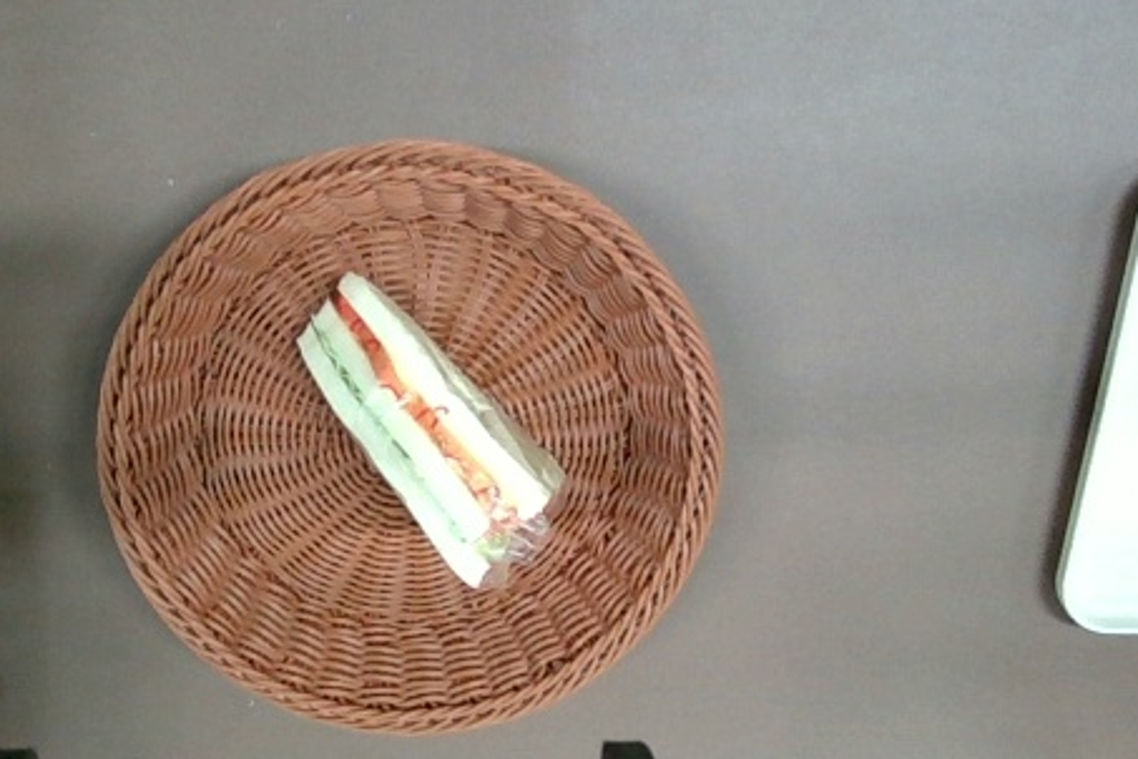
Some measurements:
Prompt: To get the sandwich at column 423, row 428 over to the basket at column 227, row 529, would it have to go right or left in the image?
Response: left

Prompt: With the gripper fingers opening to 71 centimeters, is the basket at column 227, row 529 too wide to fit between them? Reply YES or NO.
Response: NO

